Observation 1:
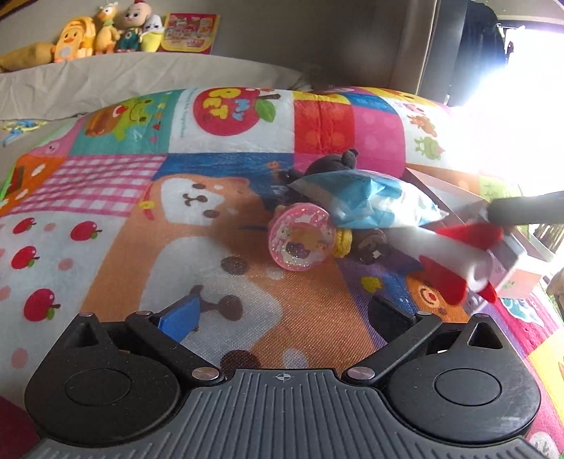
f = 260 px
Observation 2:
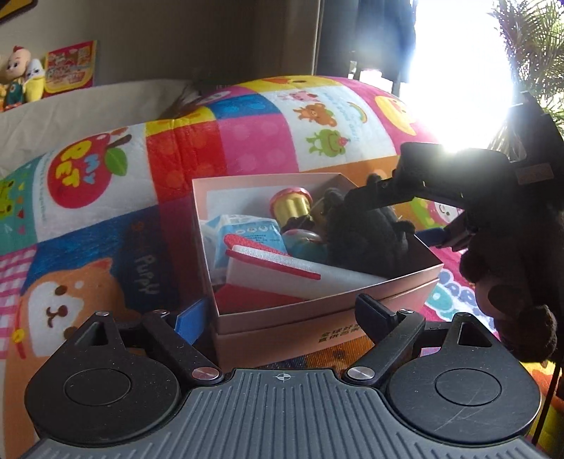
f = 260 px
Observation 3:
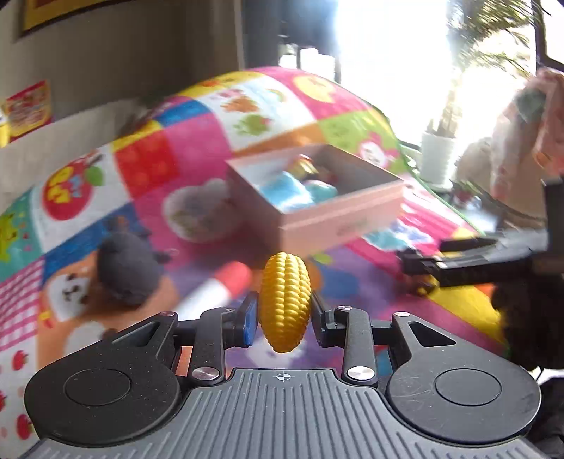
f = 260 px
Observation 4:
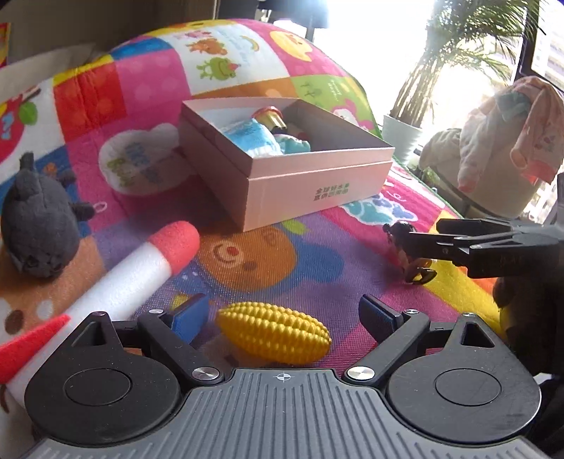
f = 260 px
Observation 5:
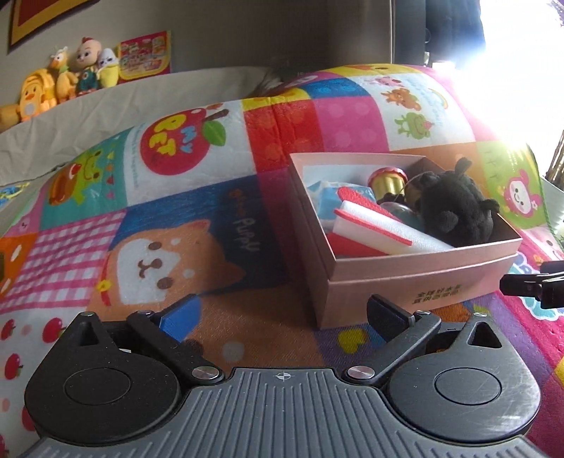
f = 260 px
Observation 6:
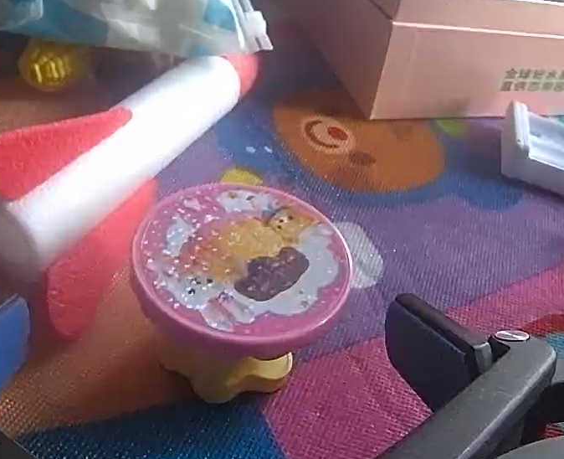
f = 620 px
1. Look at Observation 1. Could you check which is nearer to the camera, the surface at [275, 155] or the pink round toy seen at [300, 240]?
The pink round toy seen at [300, 240]
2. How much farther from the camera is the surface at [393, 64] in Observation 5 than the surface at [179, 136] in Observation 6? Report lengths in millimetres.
260 millimetres
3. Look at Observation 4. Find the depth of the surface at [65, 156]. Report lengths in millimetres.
Approx. 244 millimetres
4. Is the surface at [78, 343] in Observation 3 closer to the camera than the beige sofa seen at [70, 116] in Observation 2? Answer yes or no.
Yes
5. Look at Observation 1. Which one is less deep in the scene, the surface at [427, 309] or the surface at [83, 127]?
The surface at [427, 309]
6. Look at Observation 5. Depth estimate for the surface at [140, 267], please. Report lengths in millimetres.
Approx. 237 millimetres
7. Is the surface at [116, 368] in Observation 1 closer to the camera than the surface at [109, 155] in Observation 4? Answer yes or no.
Yes
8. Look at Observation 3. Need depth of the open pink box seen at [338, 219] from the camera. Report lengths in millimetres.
Approx. 298 millimetres
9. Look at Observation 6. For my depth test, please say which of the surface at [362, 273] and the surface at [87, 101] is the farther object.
The surface at [87, 101]
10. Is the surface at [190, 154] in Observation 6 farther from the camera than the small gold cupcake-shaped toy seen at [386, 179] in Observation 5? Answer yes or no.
No
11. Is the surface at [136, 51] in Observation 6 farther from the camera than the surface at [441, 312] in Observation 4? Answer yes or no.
Yes
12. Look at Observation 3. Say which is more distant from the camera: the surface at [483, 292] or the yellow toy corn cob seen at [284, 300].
The surface at [483, 292]
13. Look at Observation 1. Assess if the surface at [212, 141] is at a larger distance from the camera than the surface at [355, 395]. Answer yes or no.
Yes
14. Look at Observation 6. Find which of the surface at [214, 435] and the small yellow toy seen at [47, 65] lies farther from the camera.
The small yellow toy seen at [47, 65]
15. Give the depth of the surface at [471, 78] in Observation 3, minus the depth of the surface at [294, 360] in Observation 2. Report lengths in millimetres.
996 millimetres
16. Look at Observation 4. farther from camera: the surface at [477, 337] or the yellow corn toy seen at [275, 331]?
The yellow corn toy seen at [275, 331]
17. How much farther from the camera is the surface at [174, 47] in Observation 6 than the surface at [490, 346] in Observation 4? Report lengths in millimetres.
182 millimetres
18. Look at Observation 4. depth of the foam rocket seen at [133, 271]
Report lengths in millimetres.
Approx. 134 millimetres
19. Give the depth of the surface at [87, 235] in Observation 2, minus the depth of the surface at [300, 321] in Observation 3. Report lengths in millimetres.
148 millimetres
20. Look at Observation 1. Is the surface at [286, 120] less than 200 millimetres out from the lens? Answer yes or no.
No
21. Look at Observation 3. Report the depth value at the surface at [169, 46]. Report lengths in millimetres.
Approx. 885 millimetres
